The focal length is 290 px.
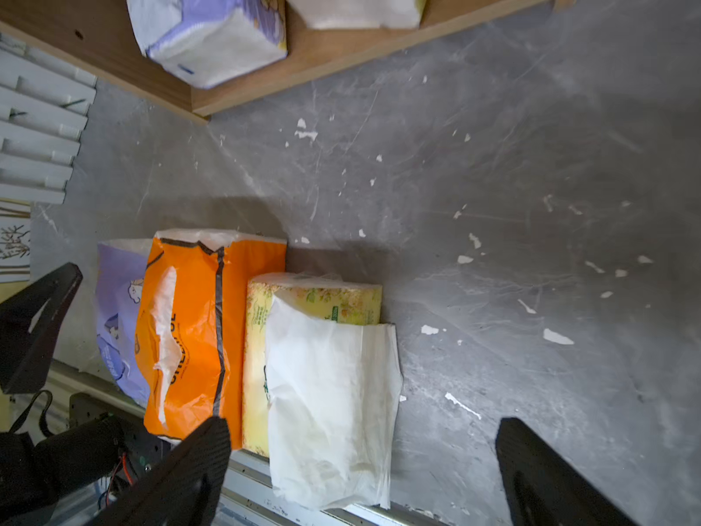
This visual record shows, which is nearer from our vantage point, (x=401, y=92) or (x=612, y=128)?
(x=612, y=128)

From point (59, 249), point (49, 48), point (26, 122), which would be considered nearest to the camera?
point (49, 48)

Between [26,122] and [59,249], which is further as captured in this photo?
[59,249]

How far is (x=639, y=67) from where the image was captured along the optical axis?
0.164 meters

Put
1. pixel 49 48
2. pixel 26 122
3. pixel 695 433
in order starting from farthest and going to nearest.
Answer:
pixel 26 122
pixel 49 48
pixel 695 433

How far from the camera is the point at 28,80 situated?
352 millimetres

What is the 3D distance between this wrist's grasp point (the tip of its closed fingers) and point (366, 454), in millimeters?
118

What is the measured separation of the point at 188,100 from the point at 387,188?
0.213 meters

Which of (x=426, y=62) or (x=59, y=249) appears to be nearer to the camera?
(x=426, y=62)

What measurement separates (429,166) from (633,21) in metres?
0.132

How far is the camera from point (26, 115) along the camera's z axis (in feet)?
1.205

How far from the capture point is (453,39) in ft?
0.677

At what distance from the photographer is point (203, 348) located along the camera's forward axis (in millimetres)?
210

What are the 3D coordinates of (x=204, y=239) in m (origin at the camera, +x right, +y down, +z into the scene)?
(-0.106, -0.016, 0.219)

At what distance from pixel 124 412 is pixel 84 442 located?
0.042 metres

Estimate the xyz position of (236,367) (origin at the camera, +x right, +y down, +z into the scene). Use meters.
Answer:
(-0.081, 0.070, 0.212)

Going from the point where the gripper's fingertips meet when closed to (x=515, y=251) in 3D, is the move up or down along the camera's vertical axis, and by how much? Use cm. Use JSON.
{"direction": "up", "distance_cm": 5.8}

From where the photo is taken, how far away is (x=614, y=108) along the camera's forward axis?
0.169 m

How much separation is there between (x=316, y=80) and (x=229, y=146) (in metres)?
0.108

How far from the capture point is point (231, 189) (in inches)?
11.71

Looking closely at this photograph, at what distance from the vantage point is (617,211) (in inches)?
6.65

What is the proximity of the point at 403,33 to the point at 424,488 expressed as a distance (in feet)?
0.999

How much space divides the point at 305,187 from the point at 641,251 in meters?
0.234

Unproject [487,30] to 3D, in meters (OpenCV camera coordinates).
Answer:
(0.093, -0.146, 0.197)

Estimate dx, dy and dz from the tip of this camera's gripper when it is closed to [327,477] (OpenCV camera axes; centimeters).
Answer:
(-1.7, 7.2, 8.7)

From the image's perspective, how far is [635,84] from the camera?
16.5cm

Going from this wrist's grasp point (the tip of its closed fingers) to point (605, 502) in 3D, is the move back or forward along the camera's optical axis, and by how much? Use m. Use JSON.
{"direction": "back", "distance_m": 0.033}
